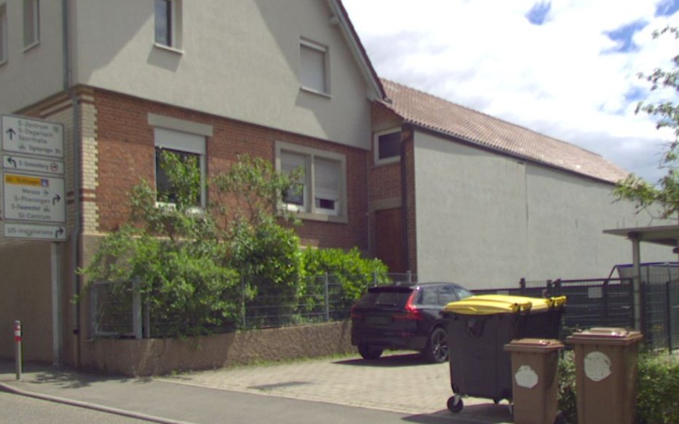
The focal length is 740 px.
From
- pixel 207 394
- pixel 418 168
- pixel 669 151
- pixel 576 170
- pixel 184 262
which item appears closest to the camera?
pixel 669 151

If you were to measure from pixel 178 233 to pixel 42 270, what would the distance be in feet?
9.57

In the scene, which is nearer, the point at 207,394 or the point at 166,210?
the point at 207,394

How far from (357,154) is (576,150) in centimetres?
1807

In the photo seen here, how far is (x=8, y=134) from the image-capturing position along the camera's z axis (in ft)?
44.2

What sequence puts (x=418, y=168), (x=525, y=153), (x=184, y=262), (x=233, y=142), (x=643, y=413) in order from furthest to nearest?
(x=525, y=153) → (x=418, y=168) → (x=233, y=142) → (x=184, y=262) → (x=643, y=413)

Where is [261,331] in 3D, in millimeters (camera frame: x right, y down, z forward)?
(-1597, 2363, 14794)

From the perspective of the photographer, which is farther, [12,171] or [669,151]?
[12,171]

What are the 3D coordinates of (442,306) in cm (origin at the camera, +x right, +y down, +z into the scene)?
(123, 110, 878)

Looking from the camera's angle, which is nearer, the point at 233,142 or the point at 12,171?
the point at 12,171

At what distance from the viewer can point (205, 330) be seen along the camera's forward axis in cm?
1375

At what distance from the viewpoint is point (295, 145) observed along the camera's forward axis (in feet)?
61.0

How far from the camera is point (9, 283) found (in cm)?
1564

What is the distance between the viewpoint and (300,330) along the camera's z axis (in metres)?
15.7

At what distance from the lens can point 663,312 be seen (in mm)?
16855

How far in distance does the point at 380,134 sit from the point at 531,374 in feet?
45.9

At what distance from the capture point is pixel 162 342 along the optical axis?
42.3 ft

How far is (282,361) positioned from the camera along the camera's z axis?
47.9 ft

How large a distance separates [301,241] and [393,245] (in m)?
4.61

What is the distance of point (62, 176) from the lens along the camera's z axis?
46.2 feet

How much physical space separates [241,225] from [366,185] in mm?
6253

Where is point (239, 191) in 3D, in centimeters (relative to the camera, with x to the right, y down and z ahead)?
(-232, -45, 1705)

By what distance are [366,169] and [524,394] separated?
13.5 meters
